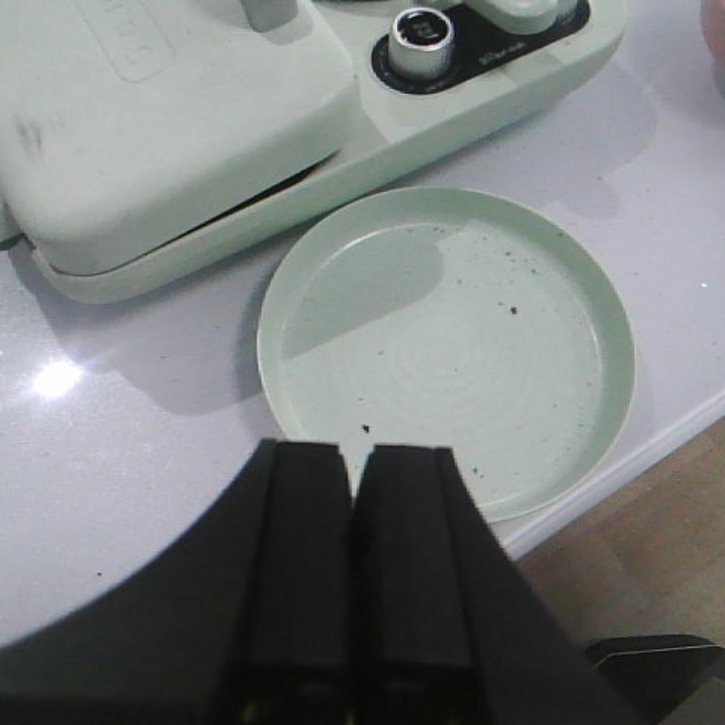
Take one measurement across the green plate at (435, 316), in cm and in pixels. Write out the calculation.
Actual span ≈ 18.4 cm
Edge pixels: (267, 293), (630, 398)
Span in pixels = √((630 - 267)² + (398 - 293)²) = 378 px
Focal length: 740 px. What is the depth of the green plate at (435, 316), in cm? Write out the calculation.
Depth = focal length · actual span / span in pixels = 740 · 18.4 / 378 = 36.0 cm
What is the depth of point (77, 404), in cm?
36.6
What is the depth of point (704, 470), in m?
1.146
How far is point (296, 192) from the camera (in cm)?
35.8
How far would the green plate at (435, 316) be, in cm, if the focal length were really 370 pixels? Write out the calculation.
Depth = focal length · actual span / span in pixels = 370 · 18.4 / 378 = 18.0 cm
